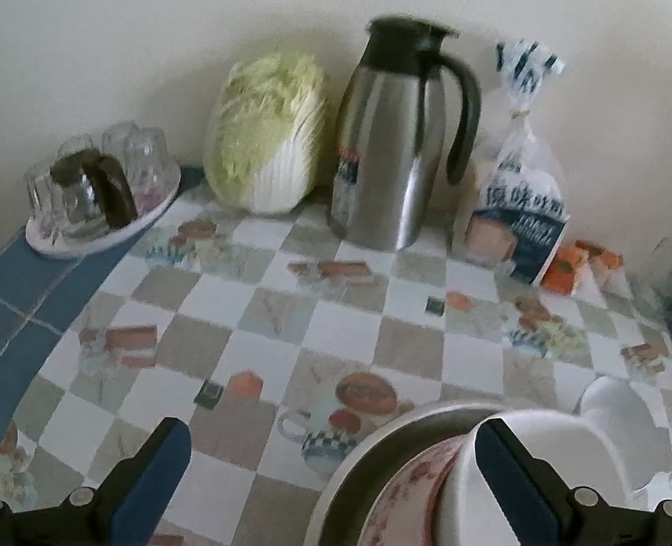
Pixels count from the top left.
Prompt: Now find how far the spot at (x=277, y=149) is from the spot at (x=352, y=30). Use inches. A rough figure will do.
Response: Around 8 in.

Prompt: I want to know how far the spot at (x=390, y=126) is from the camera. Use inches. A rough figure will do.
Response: Its depth is about 14 in.

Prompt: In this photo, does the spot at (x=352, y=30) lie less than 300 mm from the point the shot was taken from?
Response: No

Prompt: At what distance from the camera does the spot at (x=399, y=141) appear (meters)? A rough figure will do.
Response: 0.36 m.

